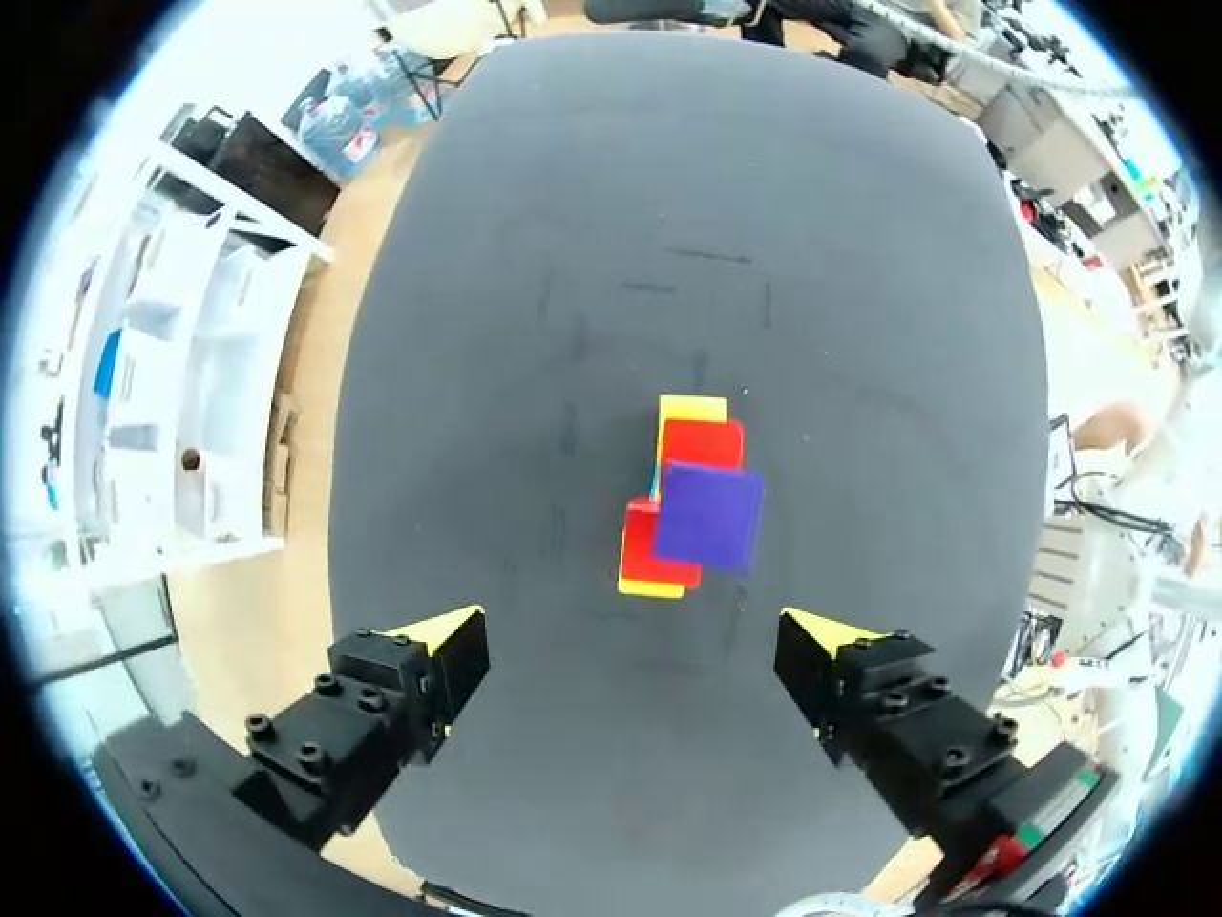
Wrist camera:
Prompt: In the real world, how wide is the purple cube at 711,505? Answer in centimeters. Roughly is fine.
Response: roughly 3 cm

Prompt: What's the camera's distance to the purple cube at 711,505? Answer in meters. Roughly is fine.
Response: roughly 0.12 m

